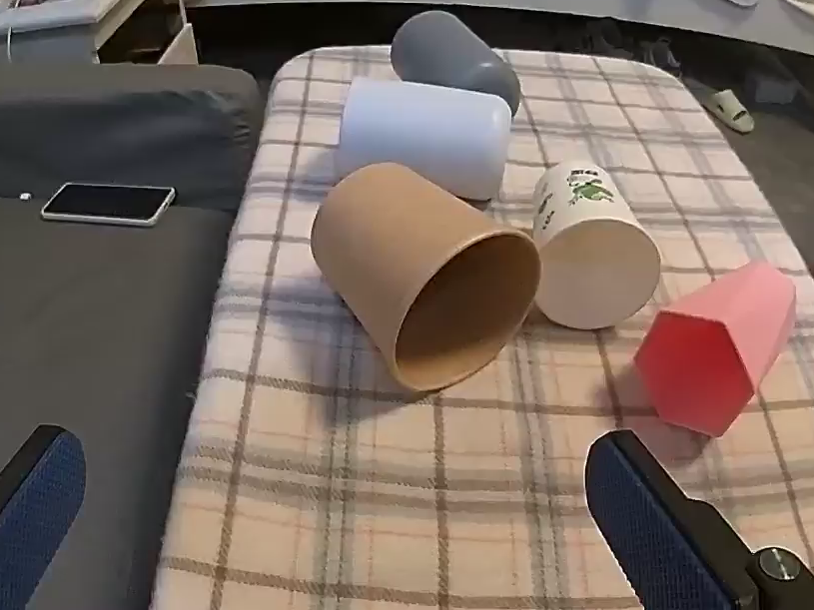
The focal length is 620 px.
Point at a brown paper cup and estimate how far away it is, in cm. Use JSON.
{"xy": [468, 303], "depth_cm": 31.8}
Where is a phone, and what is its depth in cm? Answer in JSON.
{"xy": [92, 204], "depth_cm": 71.3}
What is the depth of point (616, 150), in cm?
43.5
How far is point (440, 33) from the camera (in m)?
0.443
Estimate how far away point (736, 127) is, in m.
1.338
